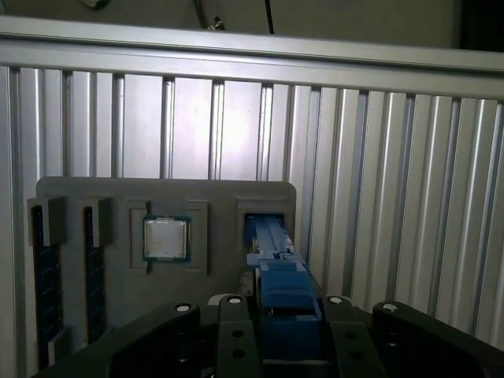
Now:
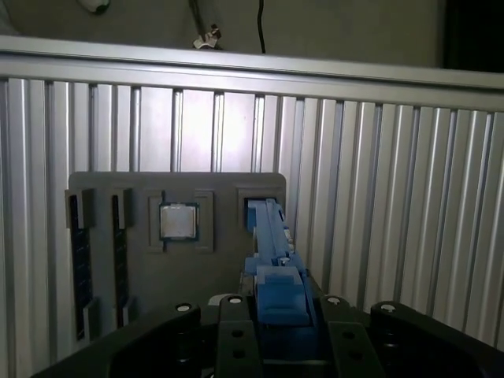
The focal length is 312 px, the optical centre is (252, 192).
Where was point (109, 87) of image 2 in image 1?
[87, 74]
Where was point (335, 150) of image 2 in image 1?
[358, 151]
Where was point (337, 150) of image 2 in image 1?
[360, 150]
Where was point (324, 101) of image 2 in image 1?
[345, 91]
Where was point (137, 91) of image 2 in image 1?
[120, 80]
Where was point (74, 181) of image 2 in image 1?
[42, 188]
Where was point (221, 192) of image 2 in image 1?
[218, 204]
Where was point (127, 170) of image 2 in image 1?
[108, 175]
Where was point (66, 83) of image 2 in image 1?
[35, 70]
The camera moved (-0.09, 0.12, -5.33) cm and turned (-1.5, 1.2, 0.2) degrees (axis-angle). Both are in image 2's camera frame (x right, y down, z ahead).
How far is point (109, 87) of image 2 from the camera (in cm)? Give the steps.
In image 1: (87, 74)
Lens distortion: small
With the camera's turn undone = (87, 74) rotated by (1.5, -1.2, -0.2) degrees = (76, 64)
Shift in x = 76 - 109 = -33 px
Pixels from centre = 76 - 252 = -176 px
Depth = (focal length * move right - pixels from centre * move ahead) / shift = (312 * (-0.09) - (-176) * (-5.33)) / (-33) = (-28.08 - 938.08) / (-33) = -966.16 / (-33) = 29.3 cm
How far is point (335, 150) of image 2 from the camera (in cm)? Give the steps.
In image 1: (358, 151)
Lens distortion: small
With the camera's turn undone = (358, 151) rotated by (1.5, -1.2, -0.2) degrees = (351, 143)
Shift in x = 351 - 335 = 16 px
Pixels from centre = 351 - 252 = 99 px
Depth = (focal length * move right - pixels from centre * move ahead) / shift = (312 * (-0.09) - 99 * (-5.33)) / 16 = (-28.08 - (-527.67)) / 16 = 499.59 / 16 = 31.2 cm
